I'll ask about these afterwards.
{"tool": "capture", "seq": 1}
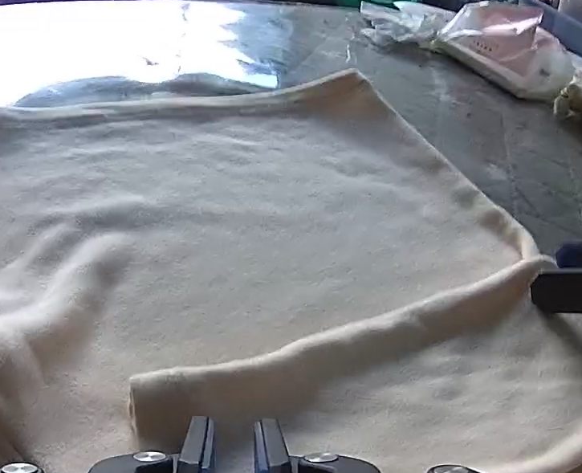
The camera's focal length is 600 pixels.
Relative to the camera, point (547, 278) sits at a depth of 239 mm.
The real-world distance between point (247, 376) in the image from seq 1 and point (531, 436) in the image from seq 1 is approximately 107 mm.
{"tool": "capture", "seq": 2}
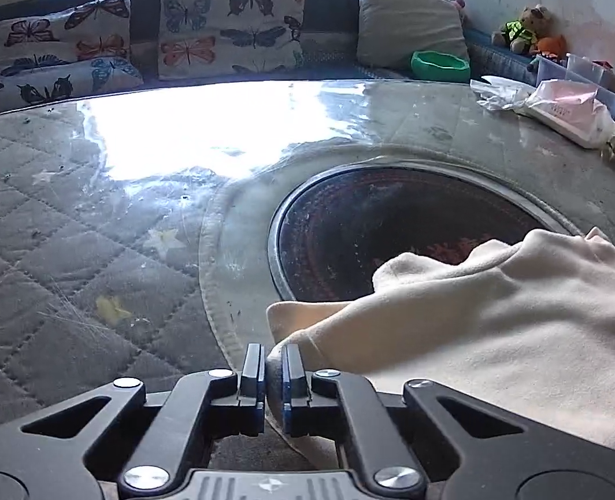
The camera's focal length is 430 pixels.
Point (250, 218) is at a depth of 279 mm.
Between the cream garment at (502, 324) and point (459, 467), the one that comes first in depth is point (459, 467).
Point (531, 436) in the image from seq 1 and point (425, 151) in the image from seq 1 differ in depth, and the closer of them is point (531, 436) in the image from seq 1.
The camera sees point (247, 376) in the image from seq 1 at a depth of 180 mm.
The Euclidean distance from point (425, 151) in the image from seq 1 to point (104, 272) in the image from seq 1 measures 215 mm.
